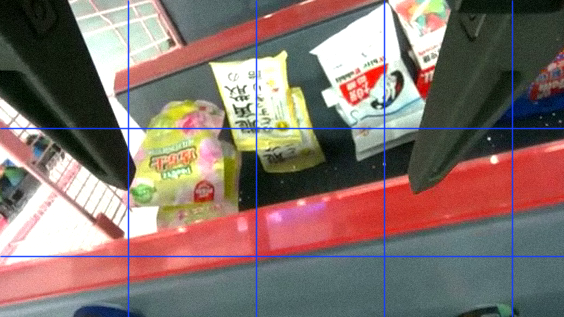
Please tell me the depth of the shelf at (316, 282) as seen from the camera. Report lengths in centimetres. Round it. 30 centimeters
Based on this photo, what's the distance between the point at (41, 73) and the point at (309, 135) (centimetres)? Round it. 62 centimeters
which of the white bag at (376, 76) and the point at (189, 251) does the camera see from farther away the white bag at (376, 76)
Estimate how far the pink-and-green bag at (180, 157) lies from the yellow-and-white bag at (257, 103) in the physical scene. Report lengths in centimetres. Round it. 16 centimeters
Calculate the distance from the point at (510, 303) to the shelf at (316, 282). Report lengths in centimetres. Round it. 20 centimeters
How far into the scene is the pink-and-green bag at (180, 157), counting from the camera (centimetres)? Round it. 60 centimeters
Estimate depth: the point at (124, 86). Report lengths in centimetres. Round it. 67 centimeters
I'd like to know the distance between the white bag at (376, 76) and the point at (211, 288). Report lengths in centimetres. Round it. 42 centimeters
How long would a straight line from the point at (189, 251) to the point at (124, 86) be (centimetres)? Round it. 48 centimeters
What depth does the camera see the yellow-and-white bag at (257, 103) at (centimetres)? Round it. 64 centimeters
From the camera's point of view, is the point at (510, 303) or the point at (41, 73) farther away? the point at (510, 303)
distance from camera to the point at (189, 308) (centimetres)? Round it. 34 centimeters
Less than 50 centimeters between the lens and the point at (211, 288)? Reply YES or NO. YES
